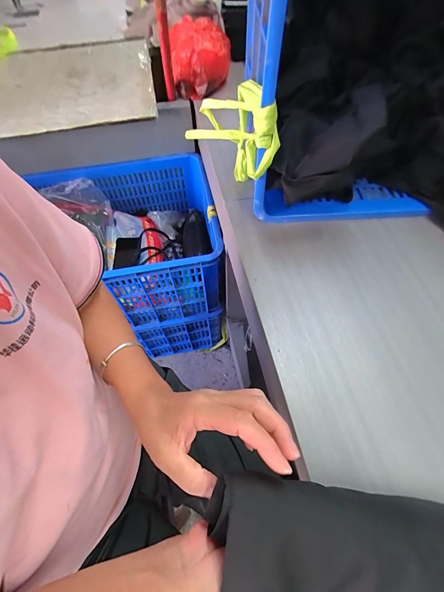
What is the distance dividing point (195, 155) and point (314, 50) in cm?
46.8

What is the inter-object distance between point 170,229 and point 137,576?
3.061ft

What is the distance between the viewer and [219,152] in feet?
2.228

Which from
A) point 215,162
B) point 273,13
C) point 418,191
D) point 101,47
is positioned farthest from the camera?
point 101,47

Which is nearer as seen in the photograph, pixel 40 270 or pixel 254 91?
pixel 40 270

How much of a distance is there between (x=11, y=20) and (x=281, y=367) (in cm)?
151.1

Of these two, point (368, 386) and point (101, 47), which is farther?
point (101, 47)

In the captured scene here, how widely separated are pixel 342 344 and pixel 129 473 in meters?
0.354

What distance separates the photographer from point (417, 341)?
447mm

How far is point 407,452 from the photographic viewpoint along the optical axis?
37.1cm

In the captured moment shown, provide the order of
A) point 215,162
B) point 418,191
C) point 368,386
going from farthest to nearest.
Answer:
point 215,162 > point 418,191 > point 368,386

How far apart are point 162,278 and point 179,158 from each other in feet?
1.255

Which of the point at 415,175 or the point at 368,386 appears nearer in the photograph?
the point at 368,386

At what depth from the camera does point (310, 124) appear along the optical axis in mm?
475

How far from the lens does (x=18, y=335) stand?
232 millimetres

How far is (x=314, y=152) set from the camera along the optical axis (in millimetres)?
442

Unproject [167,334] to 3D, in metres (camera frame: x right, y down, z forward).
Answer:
(-0.191, 0.134, 1.037)

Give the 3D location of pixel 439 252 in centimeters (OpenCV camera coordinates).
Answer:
(38.7, -7.8, 52.5)

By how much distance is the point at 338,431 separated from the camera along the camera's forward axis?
0.390 metres

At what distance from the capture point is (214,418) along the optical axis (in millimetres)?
242

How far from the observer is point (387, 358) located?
43.7 centimetres

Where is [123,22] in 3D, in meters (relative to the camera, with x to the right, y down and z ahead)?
(-0.335, -0.931, 1.008)

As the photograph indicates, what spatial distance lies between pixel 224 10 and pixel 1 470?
1.067m
